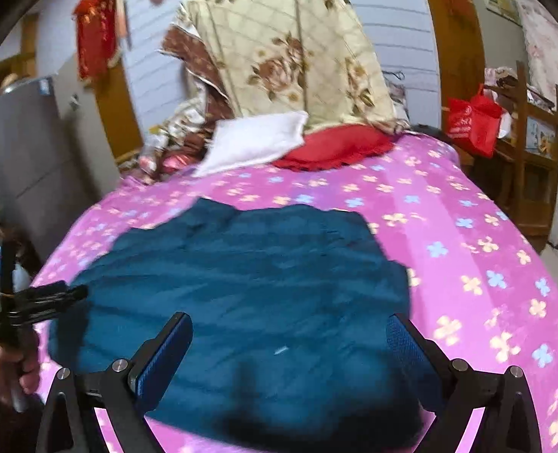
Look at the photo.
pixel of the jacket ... (253, 302)
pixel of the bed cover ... (474, 252)
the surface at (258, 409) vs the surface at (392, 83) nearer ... The surface at (258, 409).
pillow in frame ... Yes.
